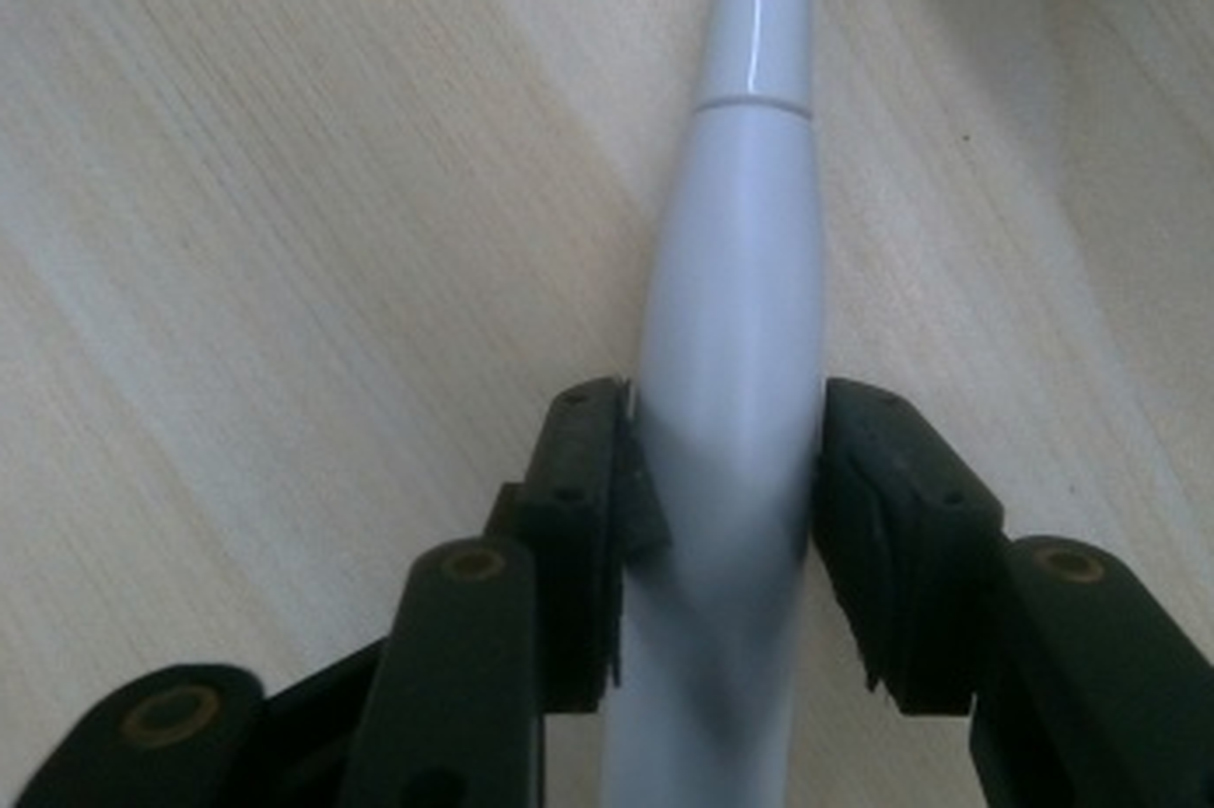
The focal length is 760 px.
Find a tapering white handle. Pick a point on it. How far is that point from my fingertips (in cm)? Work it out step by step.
Where the fingertips would meet: at (713, 432), depth ≈ 11.2 cm
Tapering white handle: at (736, 267), depth ≈ 8.3 cm
Forward = object depth − fingertip depth = 8.3 − 11.2 = -2.9 cm
Right of the fingertips ≈ 0.0 cm
Down from the fingertips ≈ -2.0 cm
Distance = √(forward² + right² + down²) = √((-2.9)² + 0.0² + (-2.0)²) = 3.5 cm
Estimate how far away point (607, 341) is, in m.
0.12
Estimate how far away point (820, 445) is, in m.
0.09
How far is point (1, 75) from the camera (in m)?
0.11
